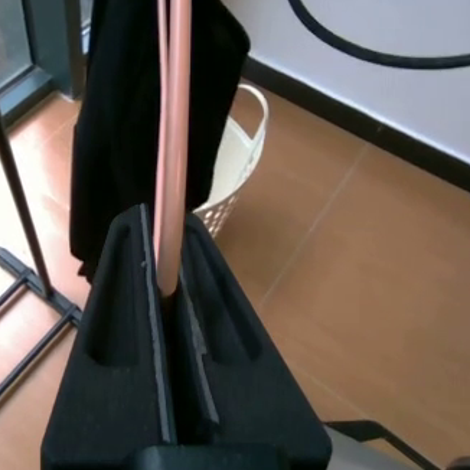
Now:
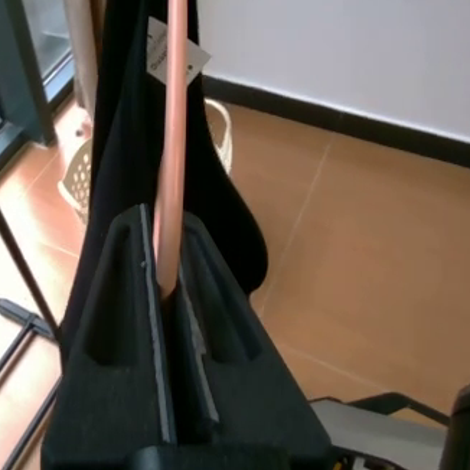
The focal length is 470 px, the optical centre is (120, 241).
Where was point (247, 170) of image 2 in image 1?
[270, 166]
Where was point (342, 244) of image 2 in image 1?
[352, 259]
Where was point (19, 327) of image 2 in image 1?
[12, 279]
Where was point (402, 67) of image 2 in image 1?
[457, 89]
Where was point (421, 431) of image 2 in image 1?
[391, 465]
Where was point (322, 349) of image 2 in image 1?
[308, 360]
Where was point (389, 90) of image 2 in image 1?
[437, 111]
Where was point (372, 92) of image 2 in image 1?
[419, 110]
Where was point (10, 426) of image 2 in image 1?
out of view
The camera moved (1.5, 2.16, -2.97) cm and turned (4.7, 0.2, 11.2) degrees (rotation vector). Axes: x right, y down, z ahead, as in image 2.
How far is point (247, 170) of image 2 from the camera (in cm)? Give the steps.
Same point in image 1: (270, 166)
Lens distortion: small
Corrected for the turn = (270, 166) rotated by (-4.7, -0.2, -11.2) degrees = (253, 178)
Disparity in y = 178 - 170 = 8 px, too small to triangulate
Depth by eye ~ 148.3 cm
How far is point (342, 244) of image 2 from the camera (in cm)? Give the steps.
Same point in image 1: (352, 259)
Lens distortion: small
Corrected for the turn = (352, 259) rotated by (-4.7, -0.2, -11.2) degrees = (353, 252)
Disparity in x = 353 - 342 = 11 px
Pixels from centre = 353 - 120 = 233 px
Depth = (focal length * move right - pixels from centre * move ahead) / disparity = (470 * 1.5 - 233 * (-2.97)) / 11 = (705 - (-692.01)) / 11 = 1397.01 / 11 = 127.0 cm
